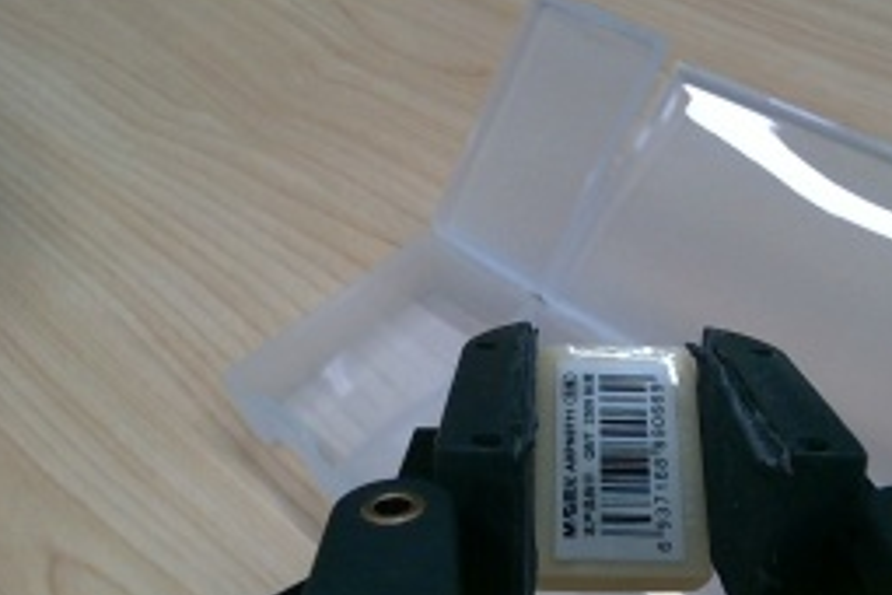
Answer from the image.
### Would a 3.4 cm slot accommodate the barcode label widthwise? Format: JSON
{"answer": true}

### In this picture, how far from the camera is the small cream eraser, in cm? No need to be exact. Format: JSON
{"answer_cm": 9}

